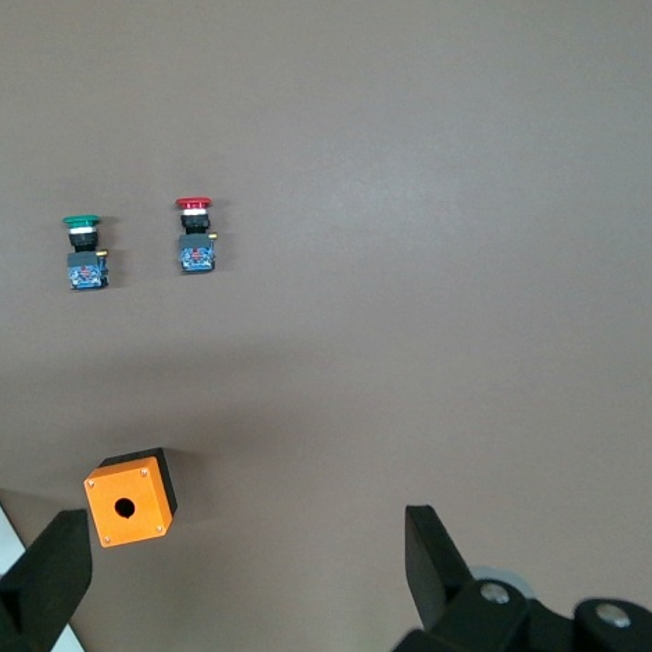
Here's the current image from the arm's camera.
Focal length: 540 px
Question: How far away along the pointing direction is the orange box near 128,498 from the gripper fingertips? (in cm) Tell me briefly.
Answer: About 38.6 cm, forward only.

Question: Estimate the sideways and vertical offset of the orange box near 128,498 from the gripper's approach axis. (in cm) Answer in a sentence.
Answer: Aligning the claw with the orange box near 128,498 in the gripper's own frame takes 15.0 cm to the left and 17.4 cm down.

